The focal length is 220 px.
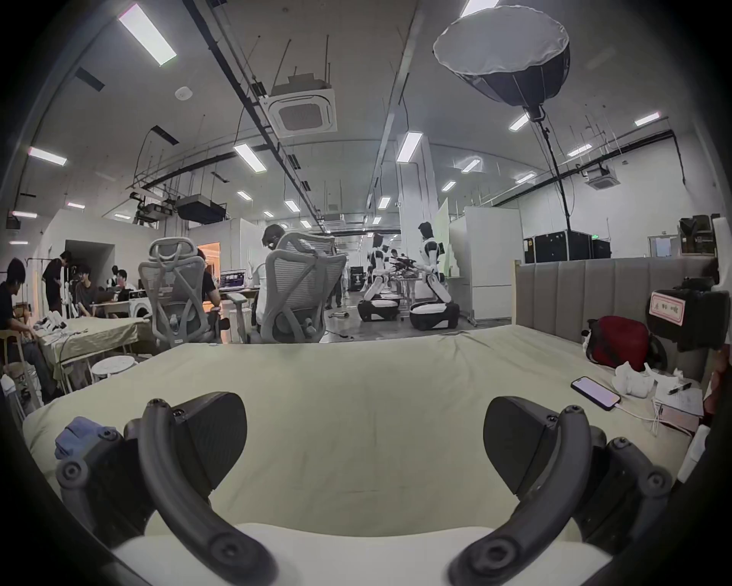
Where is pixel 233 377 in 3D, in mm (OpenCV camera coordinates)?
(-456, 284, 616)

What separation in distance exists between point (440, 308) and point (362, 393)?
2498 millimetres

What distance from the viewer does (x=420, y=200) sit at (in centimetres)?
563.5

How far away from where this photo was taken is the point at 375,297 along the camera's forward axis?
4.15 metres

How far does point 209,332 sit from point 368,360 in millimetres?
1249

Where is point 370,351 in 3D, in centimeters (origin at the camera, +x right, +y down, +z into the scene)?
(1.5, 24.2, 88.1)

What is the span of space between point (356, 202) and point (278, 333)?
7.95m

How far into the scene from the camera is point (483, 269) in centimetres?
285.5

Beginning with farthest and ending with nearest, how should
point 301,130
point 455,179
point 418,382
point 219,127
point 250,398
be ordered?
point 455,179, point 219,127, point 301,130, point 418,382, point 250,398

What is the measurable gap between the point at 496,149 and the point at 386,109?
4056 mm

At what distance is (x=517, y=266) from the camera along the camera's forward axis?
1.03 meters

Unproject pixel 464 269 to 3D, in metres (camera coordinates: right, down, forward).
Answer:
(1.528, -0.373, 3.159)

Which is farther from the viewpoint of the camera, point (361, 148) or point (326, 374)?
point (361, 148)

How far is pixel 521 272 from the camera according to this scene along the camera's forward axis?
993mm

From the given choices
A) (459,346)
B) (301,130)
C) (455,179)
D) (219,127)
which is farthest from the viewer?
(455,179)

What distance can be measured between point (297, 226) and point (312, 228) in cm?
57.5

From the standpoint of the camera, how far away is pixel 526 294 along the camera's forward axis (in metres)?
0.97

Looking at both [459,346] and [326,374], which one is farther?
[459,346]

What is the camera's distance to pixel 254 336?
3.416 ft

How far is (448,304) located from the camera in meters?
2.86

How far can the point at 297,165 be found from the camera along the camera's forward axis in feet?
20.20

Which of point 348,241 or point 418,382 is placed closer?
point 418,382

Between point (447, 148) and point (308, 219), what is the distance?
555.1 centimetres
